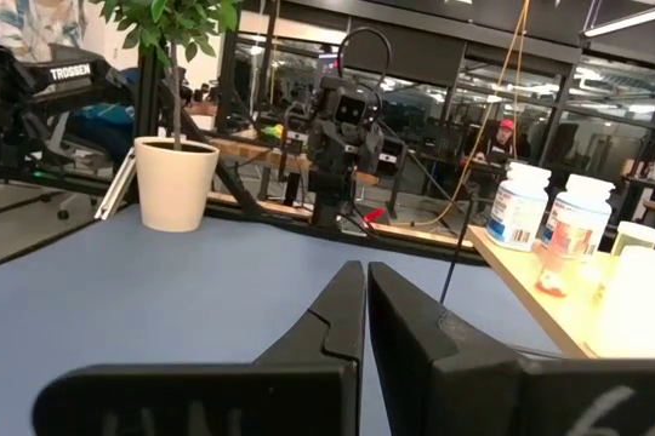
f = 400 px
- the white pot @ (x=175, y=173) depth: 0.62 metres.
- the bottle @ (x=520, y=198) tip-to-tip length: 0.08 metres.
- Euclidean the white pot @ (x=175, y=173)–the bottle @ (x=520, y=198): 0.49 metres.
